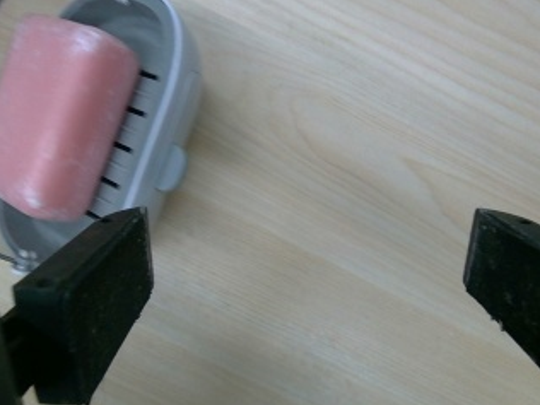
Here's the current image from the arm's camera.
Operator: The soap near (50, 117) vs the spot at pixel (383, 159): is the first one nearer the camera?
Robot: Yes.
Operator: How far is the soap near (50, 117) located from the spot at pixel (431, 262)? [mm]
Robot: 197 millimetres.
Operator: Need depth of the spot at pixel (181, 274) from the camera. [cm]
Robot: 20.7 centimetres.
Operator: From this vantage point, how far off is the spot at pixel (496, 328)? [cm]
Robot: 20.8 centimetres.
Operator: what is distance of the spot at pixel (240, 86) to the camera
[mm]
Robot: 201 millimetres.
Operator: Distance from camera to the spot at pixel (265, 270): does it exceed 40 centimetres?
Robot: No.
